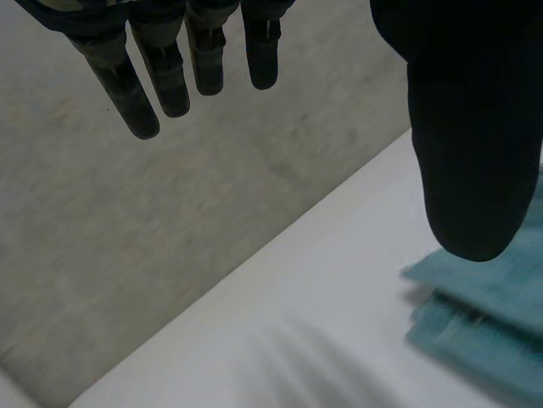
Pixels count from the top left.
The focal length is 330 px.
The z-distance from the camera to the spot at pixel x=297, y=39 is 0.703 m.
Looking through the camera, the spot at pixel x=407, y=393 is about 0.244 m away.
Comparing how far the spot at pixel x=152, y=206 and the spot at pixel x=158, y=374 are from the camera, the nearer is the spot at pixel x=158, y=374.
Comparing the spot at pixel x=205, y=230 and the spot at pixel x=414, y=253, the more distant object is the spot at pixel x=205, y=230.
